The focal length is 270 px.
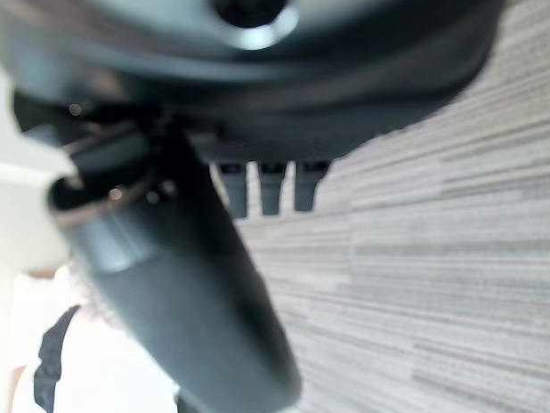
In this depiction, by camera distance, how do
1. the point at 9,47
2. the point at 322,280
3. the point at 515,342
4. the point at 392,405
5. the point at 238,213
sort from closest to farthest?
the point at 9,47 < the point at 238,213 < the point at 515,342 < the point at 392,405 < the point at 322,280

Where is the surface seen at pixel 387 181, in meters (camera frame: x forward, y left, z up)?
(0.813, -0.336, 0.075)

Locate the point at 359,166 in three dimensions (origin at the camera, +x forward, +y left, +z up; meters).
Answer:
(0.907, -0.283, 0.134)

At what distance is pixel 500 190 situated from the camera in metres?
0.587

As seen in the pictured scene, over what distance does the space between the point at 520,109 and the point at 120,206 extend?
0.788 meters

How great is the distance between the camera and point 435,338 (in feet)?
2.094

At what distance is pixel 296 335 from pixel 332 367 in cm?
19.0

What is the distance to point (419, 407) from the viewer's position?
0.639 meters

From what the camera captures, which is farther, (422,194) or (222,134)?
(422,194)

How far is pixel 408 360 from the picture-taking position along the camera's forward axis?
67.9 cm

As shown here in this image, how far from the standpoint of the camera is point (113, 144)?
0.050m

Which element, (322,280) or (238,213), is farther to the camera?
(322,280)

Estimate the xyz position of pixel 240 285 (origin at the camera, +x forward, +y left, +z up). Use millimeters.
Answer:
(62, 8, -19)

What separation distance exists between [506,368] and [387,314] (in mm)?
268

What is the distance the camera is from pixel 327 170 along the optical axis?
101 millimetres

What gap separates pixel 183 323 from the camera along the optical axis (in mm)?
58

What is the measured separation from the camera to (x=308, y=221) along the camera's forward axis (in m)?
1.072

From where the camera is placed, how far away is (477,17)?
0.049 m

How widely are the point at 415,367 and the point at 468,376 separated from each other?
120mm

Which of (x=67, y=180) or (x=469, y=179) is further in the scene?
(x=469, y=179)

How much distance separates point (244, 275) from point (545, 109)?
757 millimetres

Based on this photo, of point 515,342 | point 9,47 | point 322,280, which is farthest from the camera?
point 322,280

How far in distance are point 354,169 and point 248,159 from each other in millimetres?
897
